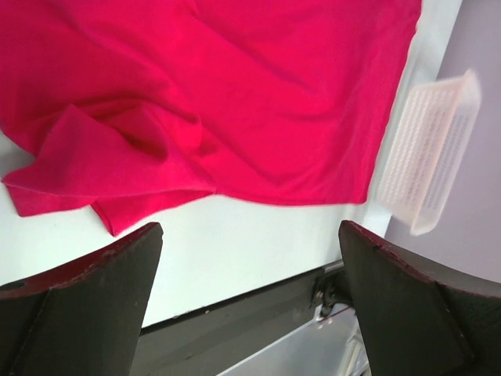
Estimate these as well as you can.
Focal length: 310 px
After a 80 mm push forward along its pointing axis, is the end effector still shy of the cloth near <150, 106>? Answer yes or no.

Yes.

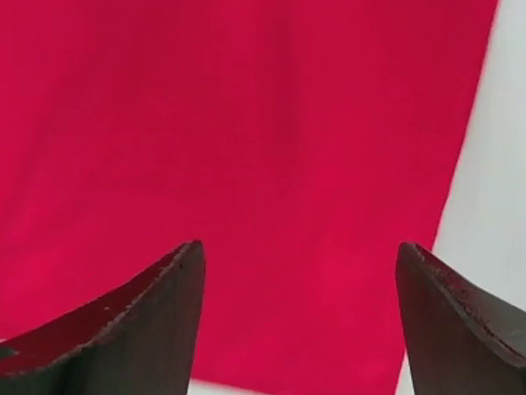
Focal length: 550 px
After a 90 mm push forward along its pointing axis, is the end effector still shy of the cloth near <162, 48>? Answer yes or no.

Yes.

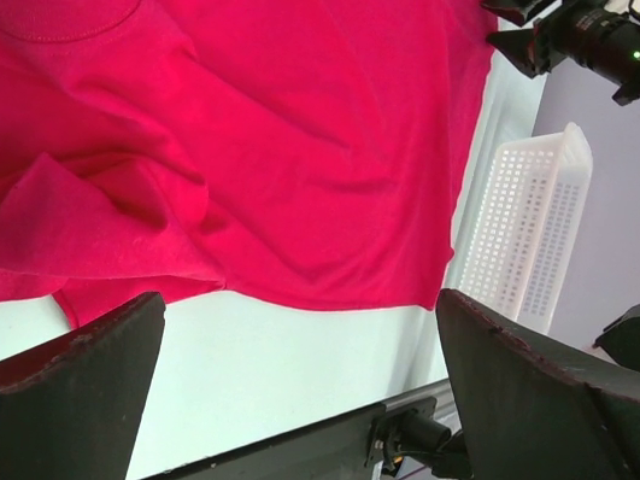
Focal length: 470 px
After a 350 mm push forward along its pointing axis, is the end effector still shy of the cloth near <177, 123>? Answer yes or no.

No.

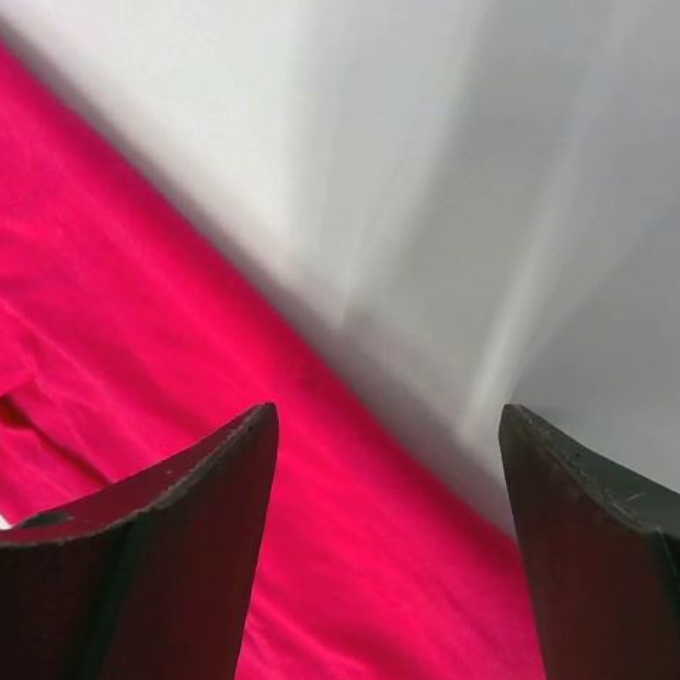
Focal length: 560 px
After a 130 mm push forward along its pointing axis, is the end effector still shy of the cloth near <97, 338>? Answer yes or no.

No.

